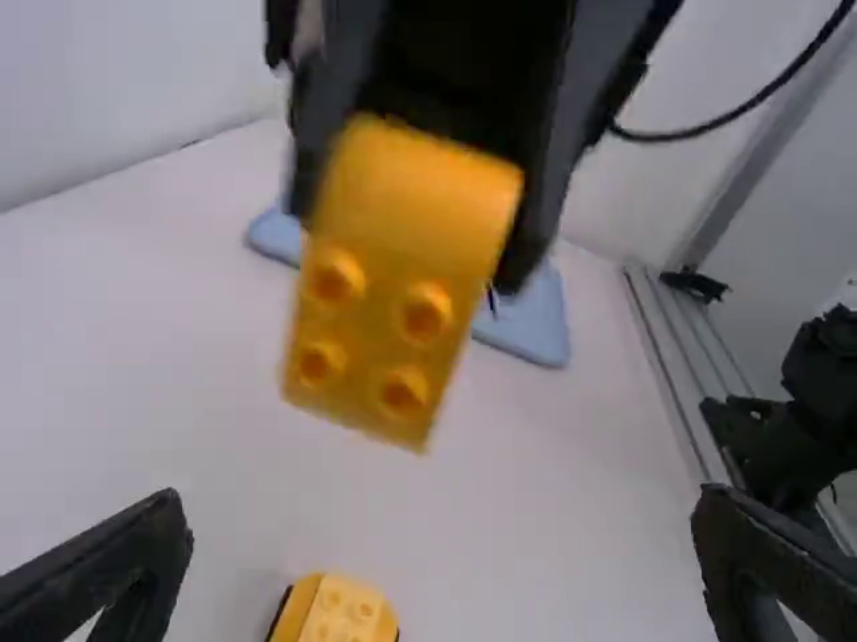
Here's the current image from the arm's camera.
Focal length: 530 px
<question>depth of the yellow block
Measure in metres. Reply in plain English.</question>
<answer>It's 0.09 m away.</answer>
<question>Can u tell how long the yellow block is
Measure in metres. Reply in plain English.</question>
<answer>Approximately 0.05 m.</answer>
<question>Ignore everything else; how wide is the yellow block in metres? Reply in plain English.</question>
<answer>0.03 m wide.</answer>
